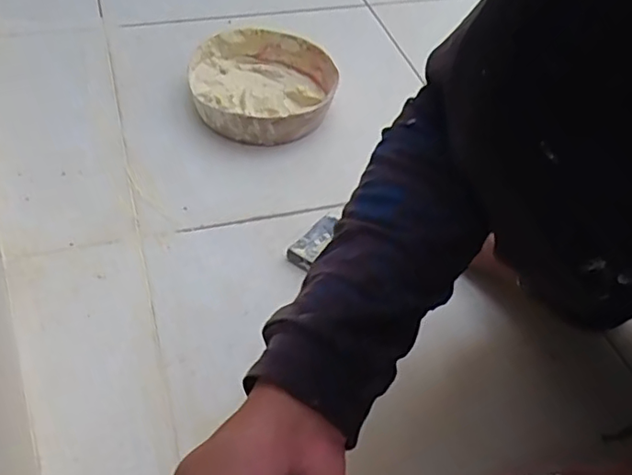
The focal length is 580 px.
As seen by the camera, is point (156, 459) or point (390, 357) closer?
point (390, 357)

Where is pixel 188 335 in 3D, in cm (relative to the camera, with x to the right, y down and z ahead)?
(-11.3, 8.8, 50.9)

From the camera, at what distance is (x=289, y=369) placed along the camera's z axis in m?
0.297

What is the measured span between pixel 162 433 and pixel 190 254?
0.609 feet

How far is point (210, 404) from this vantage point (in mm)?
468

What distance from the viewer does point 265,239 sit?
59.0 centimetres

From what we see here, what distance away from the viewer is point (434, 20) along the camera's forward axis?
100.1 cm

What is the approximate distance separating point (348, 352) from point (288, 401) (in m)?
0.042

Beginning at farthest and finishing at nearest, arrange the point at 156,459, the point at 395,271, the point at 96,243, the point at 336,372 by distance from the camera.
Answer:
the point at 96,243
the point at 156,459
the point at 395,271
the point at 336,372

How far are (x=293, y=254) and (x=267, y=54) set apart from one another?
34.4cm

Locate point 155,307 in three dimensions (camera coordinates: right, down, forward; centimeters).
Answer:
(-14.8, 6.5, 52.7)

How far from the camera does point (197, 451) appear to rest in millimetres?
300

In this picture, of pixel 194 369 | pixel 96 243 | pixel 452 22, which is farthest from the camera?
pixel 452 22

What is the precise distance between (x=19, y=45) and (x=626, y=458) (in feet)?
2.757

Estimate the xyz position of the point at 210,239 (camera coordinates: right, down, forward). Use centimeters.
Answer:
(-10.7, 0.2, 58.6)

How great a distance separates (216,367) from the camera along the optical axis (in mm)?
491

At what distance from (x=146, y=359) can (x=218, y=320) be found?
7.2 cm

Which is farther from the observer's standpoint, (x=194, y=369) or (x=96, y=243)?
(x=96, y=243)

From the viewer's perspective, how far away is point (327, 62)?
73.3 centimetres

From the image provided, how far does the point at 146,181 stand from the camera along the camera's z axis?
64.1 cm

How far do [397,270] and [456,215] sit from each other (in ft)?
0.217

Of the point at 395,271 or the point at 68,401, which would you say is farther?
the point at 68,401

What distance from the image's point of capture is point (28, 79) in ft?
2.665
